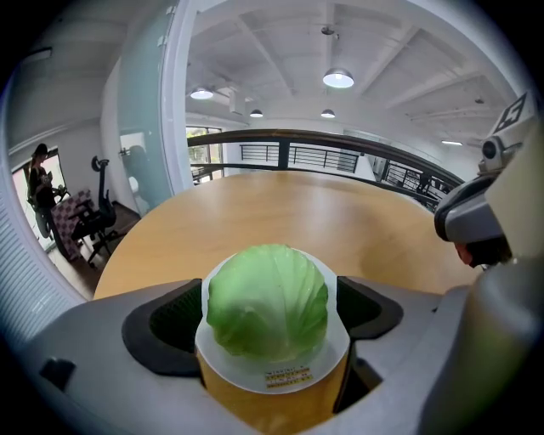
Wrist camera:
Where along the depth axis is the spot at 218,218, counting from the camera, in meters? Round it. Looks like 0.25 meters.
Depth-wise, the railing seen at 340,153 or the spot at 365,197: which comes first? The spot at 365,197 is the nearer one.
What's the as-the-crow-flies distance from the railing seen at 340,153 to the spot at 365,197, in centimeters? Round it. approx 604 centimeters
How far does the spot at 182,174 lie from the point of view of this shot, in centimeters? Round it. 80 centimeters or so.
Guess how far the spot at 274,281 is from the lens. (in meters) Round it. That's 0.09 meters.
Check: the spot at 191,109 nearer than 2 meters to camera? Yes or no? no
